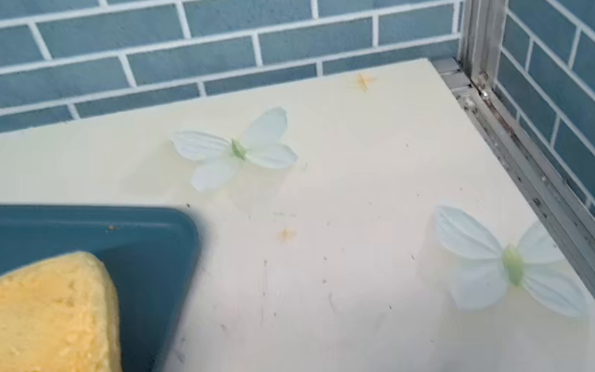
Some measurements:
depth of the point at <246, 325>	32.1cm.
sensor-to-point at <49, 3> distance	44.4cm.
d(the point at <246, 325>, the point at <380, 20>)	32.3cm.
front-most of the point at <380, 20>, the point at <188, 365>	The point at <188, 365>.
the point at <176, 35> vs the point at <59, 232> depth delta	8.7cm.
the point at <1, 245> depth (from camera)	38.9cm.
